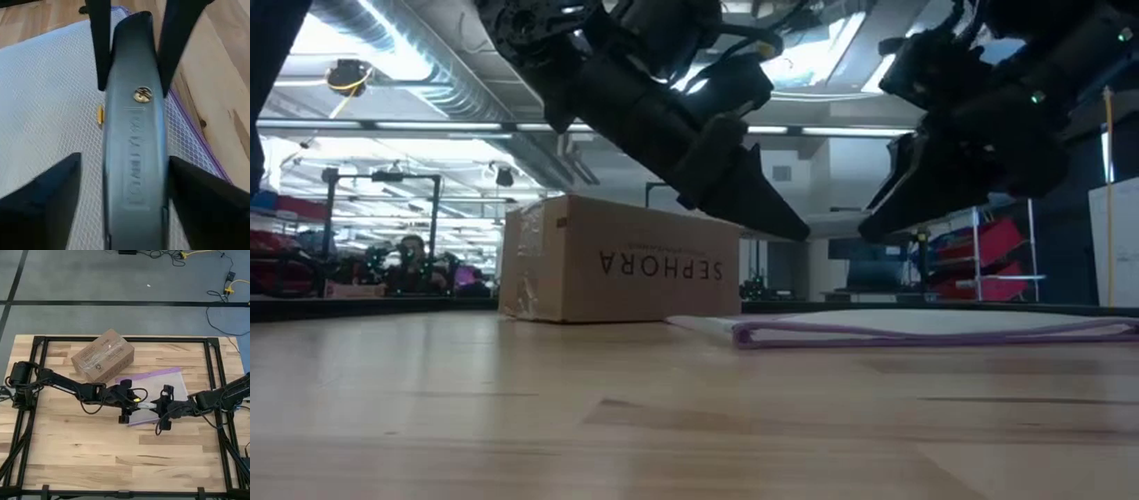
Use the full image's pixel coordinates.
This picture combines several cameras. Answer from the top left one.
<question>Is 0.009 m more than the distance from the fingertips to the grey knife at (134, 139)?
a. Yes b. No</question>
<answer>b. No</answer>
